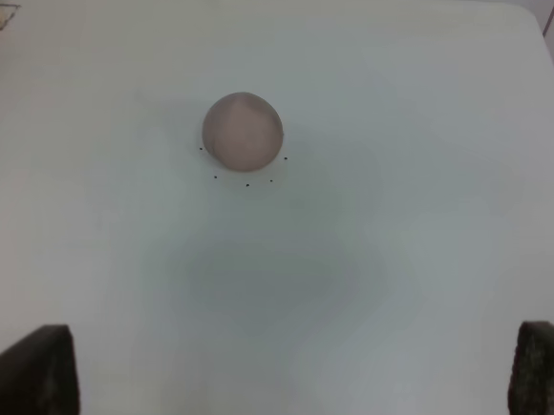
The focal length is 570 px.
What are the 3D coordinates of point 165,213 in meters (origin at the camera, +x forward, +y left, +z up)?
(0.467, 0.090, -0.005)

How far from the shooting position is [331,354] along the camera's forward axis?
386 millimetres

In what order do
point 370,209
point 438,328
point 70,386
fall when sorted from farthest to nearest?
point 370,209 > point 438,328 > point 70,386

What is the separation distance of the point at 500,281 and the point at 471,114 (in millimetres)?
184

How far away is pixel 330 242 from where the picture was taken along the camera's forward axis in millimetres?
446

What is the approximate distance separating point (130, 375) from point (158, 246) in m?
0.105

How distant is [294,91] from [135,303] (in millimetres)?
268

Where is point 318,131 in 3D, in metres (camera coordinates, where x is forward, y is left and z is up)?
(0.529, -0.038, 0.070)

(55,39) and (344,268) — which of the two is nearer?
(344,268)

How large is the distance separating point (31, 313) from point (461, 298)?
0.305 m

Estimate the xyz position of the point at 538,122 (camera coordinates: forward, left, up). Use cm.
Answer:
(53.0, -23.7, 7.7)

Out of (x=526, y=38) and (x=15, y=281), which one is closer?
(x=15, y=281)

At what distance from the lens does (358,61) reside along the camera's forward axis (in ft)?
1.953

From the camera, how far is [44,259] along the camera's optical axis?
437mm

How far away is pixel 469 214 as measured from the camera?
46.3cm

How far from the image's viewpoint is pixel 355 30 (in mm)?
630

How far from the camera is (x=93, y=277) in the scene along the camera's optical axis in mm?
427

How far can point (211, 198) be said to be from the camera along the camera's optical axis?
0.477m

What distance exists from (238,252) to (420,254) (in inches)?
5.47

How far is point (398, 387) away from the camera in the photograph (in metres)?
0.370

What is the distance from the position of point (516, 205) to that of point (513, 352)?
0.433ft

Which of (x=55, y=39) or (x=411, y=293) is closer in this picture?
(x=411, y=293)

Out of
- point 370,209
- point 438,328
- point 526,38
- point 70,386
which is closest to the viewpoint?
point 70,386
